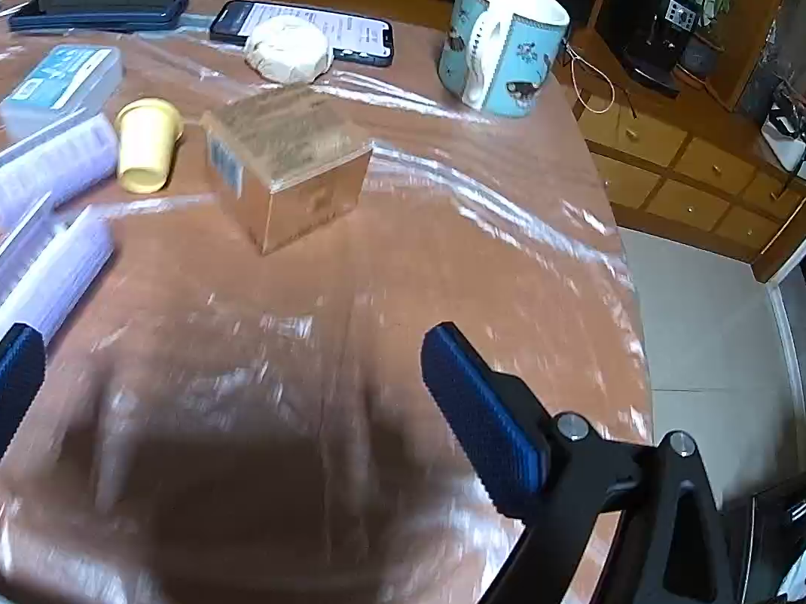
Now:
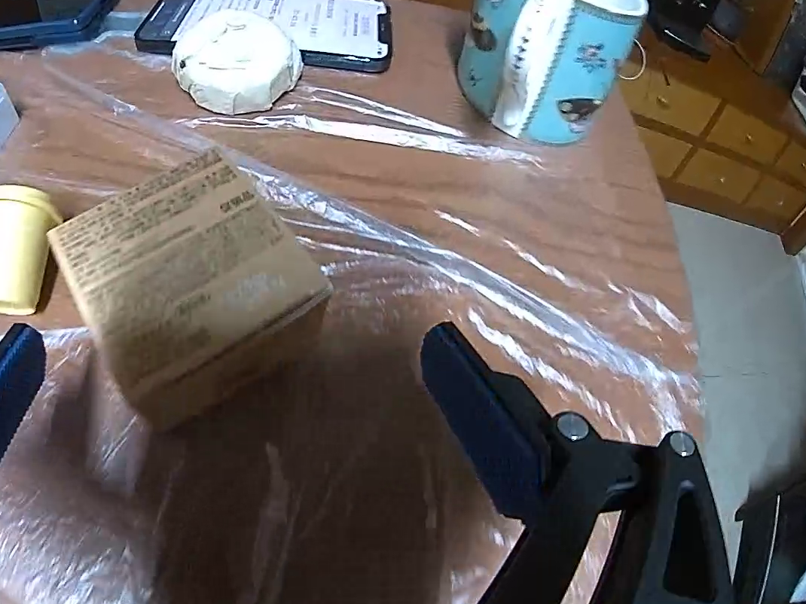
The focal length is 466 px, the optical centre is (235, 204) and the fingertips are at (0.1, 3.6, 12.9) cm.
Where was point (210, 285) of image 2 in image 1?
[310, 137]
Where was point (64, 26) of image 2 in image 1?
[152, 17]
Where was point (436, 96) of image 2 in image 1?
[423, 82]
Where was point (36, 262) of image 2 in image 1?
[168, 152]
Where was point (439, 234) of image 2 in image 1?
[427, 156]
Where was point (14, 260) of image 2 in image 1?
[158, 145]
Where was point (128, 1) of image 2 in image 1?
[194, 8]
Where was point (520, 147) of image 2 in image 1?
[481, 115]
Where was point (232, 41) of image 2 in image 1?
[289, 34]
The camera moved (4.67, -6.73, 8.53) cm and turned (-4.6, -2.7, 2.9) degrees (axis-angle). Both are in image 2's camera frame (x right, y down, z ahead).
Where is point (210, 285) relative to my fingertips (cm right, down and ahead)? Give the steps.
Same point in image 1: (310, 137)
Lens distortion: small
Corrected for the turn = (310, 137) rotated by (4.6, 2.7, -2.9) degrees = (330, 93)
Disparity in y = 93 − 285 = -192 px
Pixels from centre = 93 − 204 = -111 px
Depth = (focal length × move down − pixels from centre × move ahead) / disparity = (466 × (-6.73) − (-111) × 8.53) / (-192) = (-3136.18 − (-946.83)) / (-192) = -2189.35 / (-192) = 11.4 cm
Right of the camera = (x − centre x) × depth / focal length = (210 − 235) × 11.4 / 466 = -0.6 cm
Down from the camera = (y − centre y) × depth / focal length = (285 − 204) × 11.4 / 466 = 2.0 cm
Offset = (right, down, depth) − fingertips = (-0.6, 2.0, 11.4) − (0.1, 3.6, 12.9) = (-0.7, -1.6, -1.5) cm
Would closing now pinch that exact spot? no
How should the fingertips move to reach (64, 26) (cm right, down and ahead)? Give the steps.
Same point in image 1: (152, 17)
Lens distortion: too large to triangulate
Depth ≈ 25.8 cm
Right of the camera ≈ -10.5 cm
Down from the camera ≈ -10.9 cm
Offset = (right, down, depth) − fingertips = (-10.5, -10.9, 25.8) − (0.1, 3.6, 12.9) = (-10.6, -14.5, 12.9) cm
Would closing now pinch that exact spot? no
